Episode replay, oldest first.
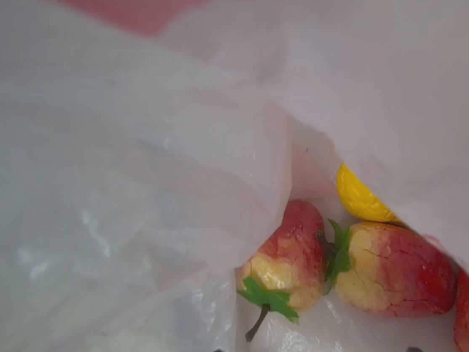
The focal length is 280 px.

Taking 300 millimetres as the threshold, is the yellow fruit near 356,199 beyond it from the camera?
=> no
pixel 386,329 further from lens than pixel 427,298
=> yes
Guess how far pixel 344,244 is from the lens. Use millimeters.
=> about 145 millimetres
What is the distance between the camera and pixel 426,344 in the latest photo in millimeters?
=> about 138 millimetres
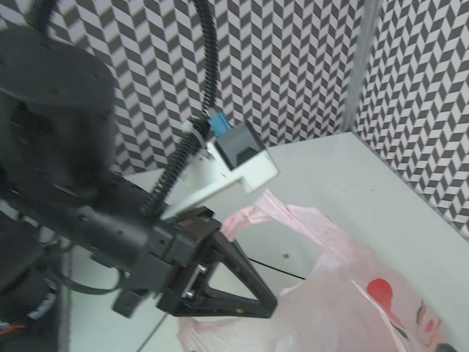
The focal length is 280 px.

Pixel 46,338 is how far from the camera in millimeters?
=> about 437 millimetres
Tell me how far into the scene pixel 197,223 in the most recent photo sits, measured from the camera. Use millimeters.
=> about 221 millimetres
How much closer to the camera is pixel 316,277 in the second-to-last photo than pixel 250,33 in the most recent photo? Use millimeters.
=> 533 millimetres
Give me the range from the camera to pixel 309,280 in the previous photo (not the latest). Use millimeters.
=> about 135 millimetres
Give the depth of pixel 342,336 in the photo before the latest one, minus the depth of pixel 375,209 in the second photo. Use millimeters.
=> -428 millimetres
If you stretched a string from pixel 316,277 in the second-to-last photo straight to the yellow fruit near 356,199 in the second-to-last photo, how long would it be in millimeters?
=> about 45 millimetres
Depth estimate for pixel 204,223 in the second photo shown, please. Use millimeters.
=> about 226 millimetres
